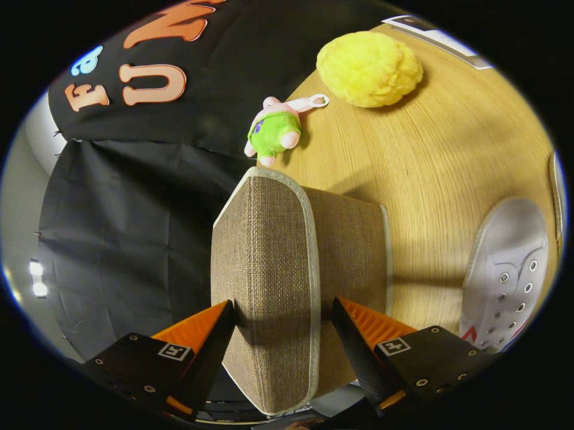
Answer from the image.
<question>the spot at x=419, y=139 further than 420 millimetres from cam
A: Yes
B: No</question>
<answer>B</answer>
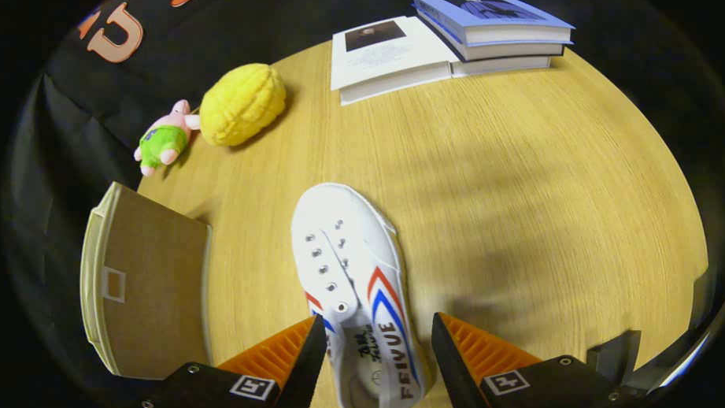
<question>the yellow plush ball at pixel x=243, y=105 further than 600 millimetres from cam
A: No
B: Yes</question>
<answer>A</answer>
